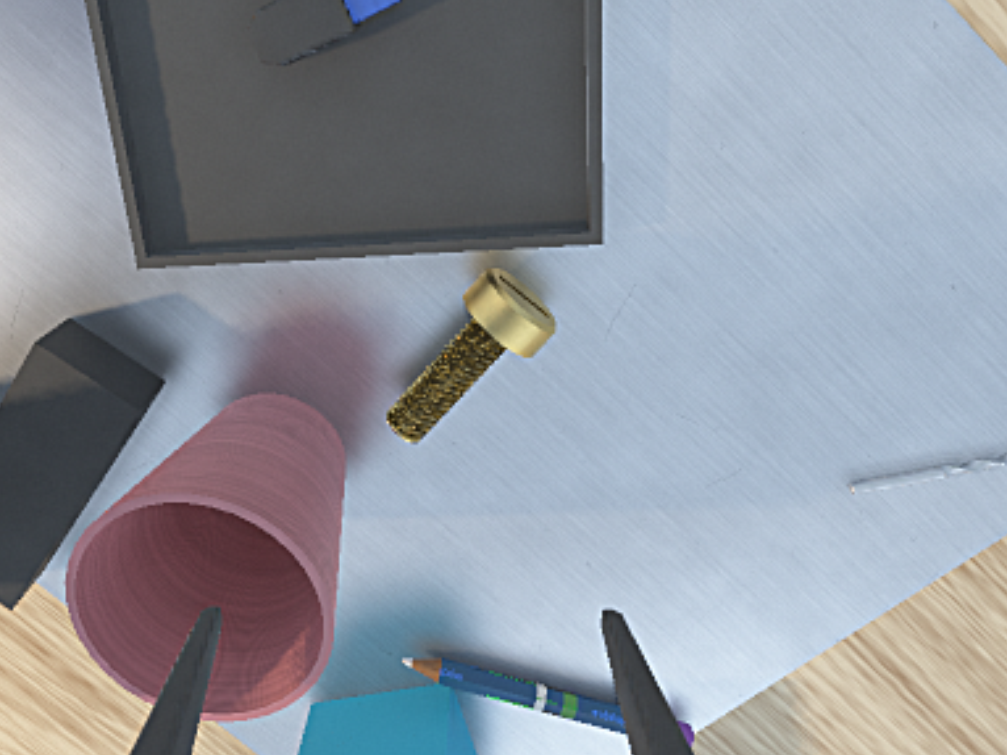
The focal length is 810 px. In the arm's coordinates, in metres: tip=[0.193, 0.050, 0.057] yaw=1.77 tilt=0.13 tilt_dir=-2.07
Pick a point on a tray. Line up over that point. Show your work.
Tray: pixel (382, 106)
Where the gripper would land: (454, 311)
Error right in the image ≈ -0.024 m
Error up in the image ≈ 0.070 m
Image right, in the arm's axes = (cos(yaw), sin(yaw)) = (cos(1.77), sin(1.77)) = (-0.198, 0.980)
Image up, in the arm's axes = (-sin(yaw), cos(yaw)) = (-0.980, -0.198)
Move = error right × image right + error up × image up = -0.024 × (-0.198, 0.980) + 0.070 × (-0.980, -0.198) = (-0.064, -0.037) m
Goal = tip + move = (0.193, 0.050) + (-0.064, -0.037) = (0.129, 0.013) m
Distance to move = √((-0.064)² + (-0.037)²) = 0.074 m
Lined up before moving (within 0.02 m)? 0.074 ≥ 0.02, so no
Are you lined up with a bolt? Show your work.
Bolt: pixel (474, 351)
Where the gripper would land: (454, 311)
Error right in the image ≈ 0.008 m
Error up in the image ≈ -0.006 m
Image right, in the arm's axes = (cos(yaw), sin(yaw)) = (cos(1.77), sin(1.77)) = (-0.198, 0.980)
Image up, in the arm's axes = (-sin(yaw), cos(yaw)) = (-0.980, -0.198)
Move = error right × image right + error up × image up = 0.008 × (-0.198, 0.980) + (-0.006) × (-0.980, -0.198) = (0.004, 0.009) m
Goal = tip + move = (0.193, 0.050) + (0.004, 0.009) = (0.197, 0.059) m
Distance to move = √(0.004² + 0.009²) = 0.010 m
Lined up (within 0.02 m)? 0.010 < 0.02, so yes
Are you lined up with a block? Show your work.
Block: pixel (40, 461)
Where the gripper would land: (454, 311)
Error right in the image ≈ -0.149 m
Error up in the image ≈ -0.055 m
Image right, in the arm's axes = (cos(yaw), sin(yaw)) = (cos(1.77), sin(1.77)) = (-0.198, 0.980)
Image up, in the arm's axes = (-sin(yaw), cos(yaw)) = (-0.980, -0.198)
Move = error right × image right + error up × image up = -0.149 × (-0.198, 0.980) + (-0.055) × (-0.980, -0.198) = (0.083, -0.135) m
Goal = tip + move = (0.193, 0.050) + (0.083, -0.135) = (0.276, -0.085) m
Distance to move = √(0.083² + (-0.135)²) = 0.158 m
Lined up (within 0.02 m)? 0.158 ≥ 0.02, so no
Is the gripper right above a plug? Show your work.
Plug: pixel (322, 11)
Where the gripper would land: (454, 311)
Error right in the image ≈ -0.039 m
Error up in the image ≈ 0.099 m
Image right, in the arm's axes = (cos(yaw), sin(yaw)) = (cos(1.77), sin(1.77)) = (-0.198, 0.980)
Image up, in the arm's axes = (-sin(yaw), cos(yaw)) = (-0.980, -0.198)
Move = error right × image right + error up × image up = -0.039 × (-0.198, 0.980) + 0.099 × (-0.980, -0.198) = (-0.089, -0.058) m
Goal = tip + move = (0.193, 0.050) + (-0.089, -0.058) = (0.104, -0.008) m
Distance to move = √((-0.089)² + (-0.058)²) = 0.106 m
Lined up (within 0.02 m)? 0.106 ≥ 0.02, so no
